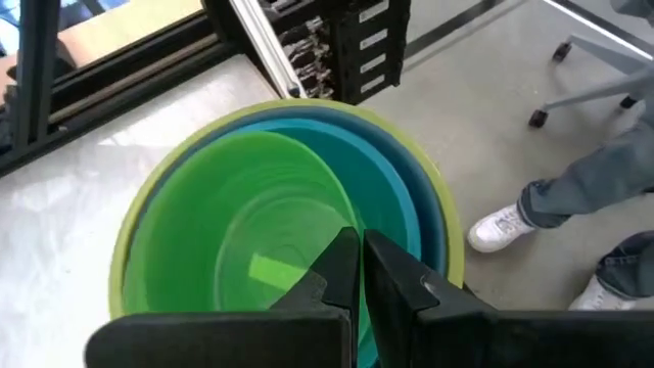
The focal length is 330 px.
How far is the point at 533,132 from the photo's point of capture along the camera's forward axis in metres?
1.164

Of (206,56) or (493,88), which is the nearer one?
(206,56)

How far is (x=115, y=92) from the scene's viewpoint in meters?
0.338

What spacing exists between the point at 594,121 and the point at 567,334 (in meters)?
1.468

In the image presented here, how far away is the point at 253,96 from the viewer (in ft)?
1.110

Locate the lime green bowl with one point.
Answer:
[235,225]

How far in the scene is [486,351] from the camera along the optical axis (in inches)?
1.43

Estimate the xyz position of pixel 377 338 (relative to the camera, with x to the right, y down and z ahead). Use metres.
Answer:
(0.012, 0.039, 0.085)

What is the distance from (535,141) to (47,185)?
1.300 meters

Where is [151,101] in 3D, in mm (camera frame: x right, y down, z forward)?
(-190, -92, 350)

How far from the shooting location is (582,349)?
0.036 meters

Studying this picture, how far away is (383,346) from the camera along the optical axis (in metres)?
0.080

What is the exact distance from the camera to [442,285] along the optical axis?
0.222 ft

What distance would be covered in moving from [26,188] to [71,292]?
0.126m

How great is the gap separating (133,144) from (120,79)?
0.080 metres

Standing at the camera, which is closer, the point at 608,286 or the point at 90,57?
the point at 90,57

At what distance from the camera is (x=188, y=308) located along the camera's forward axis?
14.5cm
